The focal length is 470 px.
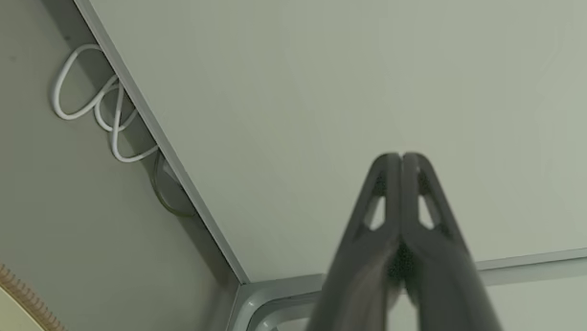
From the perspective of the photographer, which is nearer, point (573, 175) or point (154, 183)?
point (573, 175)

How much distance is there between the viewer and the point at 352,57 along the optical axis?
2.143ft

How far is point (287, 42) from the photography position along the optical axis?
663 mm

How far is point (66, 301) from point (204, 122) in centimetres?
29.8

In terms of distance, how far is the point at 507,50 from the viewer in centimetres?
59.4

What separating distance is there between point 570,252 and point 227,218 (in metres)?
0.631

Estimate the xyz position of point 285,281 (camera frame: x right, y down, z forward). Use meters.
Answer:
(-0.011, 0.230, 0.982)

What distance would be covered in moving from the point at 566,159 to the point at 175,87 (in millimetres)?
612

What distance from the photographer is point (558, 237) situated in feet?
2.537

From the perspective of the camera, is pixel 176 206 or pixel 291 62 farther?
pixel 176 206

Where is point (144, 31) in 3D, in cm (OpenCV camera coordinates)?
(-20.1, -18.6, 70.2)

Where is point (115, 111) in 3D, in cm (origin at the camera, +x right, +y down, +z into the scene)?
(-27.5, -8.7, 82.8)

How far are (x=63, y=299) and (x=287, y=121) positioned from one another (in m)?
0.374

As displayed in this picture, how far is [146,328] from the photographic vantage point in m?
0.833

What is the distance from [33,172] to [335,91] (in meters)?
0.401

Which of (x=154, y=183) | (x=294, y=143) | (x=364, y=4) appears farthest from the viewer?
(x=154, y=183)

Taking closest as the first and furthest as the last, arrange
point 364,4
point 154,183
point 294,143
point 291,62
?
point 364,4 < point 291,62 < point 294,143 < point 154,183

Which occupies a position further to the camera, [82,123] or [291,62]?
[82,123]

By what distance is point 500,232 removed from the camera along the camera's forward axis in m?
0.795

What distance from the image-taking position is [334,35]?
2.100 ft

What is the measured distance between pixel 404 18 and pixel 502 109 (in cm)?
20.3

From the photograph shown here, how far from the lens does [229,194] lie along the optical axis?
86.1cm

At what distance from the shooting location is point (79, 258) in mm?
736
